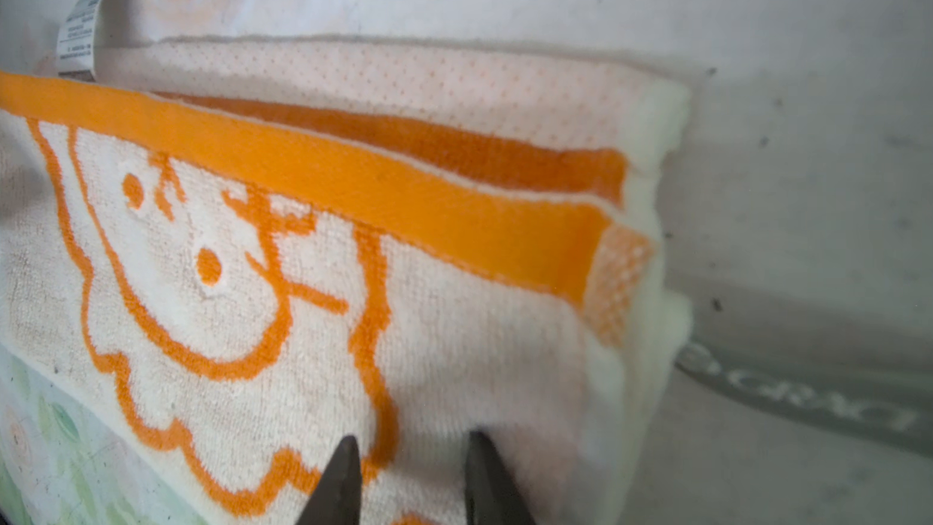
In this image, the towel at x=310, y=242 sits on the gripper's left.
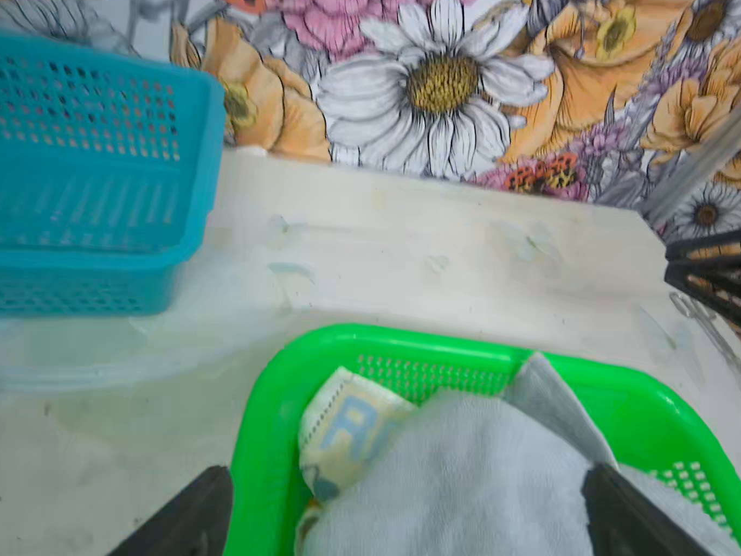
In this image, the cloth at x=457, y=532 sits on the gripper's right.
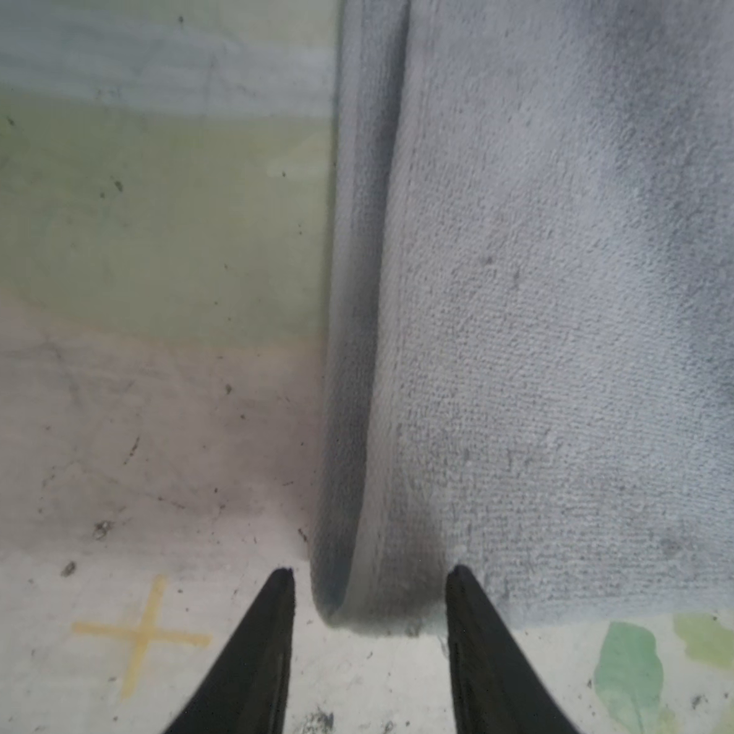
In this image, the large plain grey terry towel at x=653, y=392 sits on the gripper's right.
